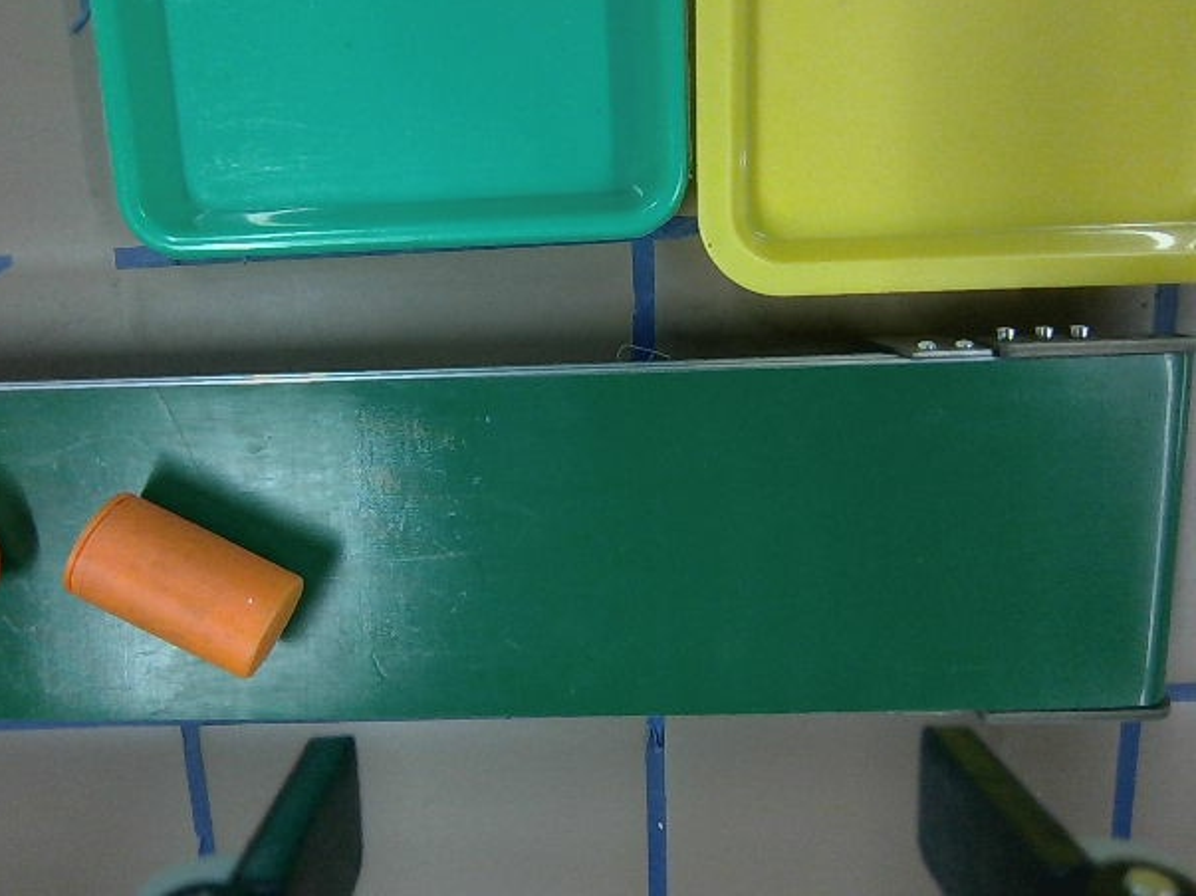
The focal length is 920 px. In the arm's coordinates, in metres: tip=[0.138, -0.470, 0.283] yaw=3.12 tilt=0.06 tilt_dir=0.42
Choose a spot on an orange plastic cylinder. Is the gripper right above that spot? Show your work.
Orange plastic cylinder: pixel (145, 563)
Where the gripper would land: (623, 488)
Error right in the image ≈ -0.190 m
Error up in the image ≈ -0.022 m
Image right, in the arm's axes = (cos(yaw), sin(yaw)) = (cos(3.12), sin(3.12)) = (-1.000, 0.022)
Image up, in the arm's axes = (-sin(yaw), cos(yaw)) = (-0.022, -1.000)
Move = error right · image right + error up · image up = -0.190 · (-1.000, 0.022) + (-0.022) · (-0.022, -1.000) = (0.190, 0.018) m
New position = tip + move = (0.138, -0.470) + (0.190, 0.018) = (0.328, -0.452) m
Distance to move = √(0.190² + 0.018²) = 0.191 m
Lined up (within 0.02 m)? 0.191 ≥ 0.02, so no
